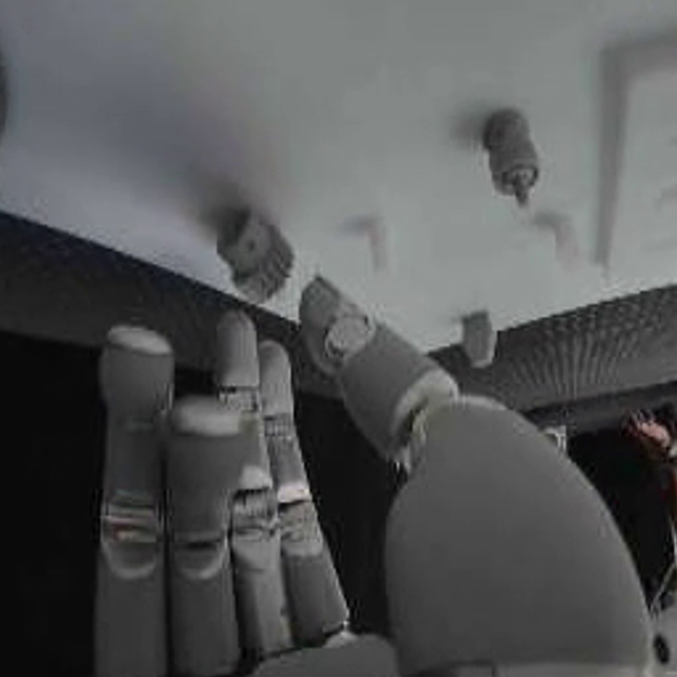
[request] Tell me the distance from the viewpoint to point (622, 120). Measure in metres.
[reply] about 0.076 metres
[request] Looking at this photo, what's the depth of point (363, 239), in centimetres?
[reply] about 14.5 centimetres
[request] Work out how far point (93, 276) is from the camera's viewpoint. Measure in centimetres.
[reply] about 14.0 centimetres
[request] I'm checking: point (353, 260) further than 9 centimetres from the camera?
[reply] yes
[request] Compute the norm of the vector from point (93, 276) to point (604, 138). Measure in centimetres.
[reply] about 19.9 centimetres
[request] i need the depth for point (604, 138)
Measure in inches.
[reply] about 3.6 inches
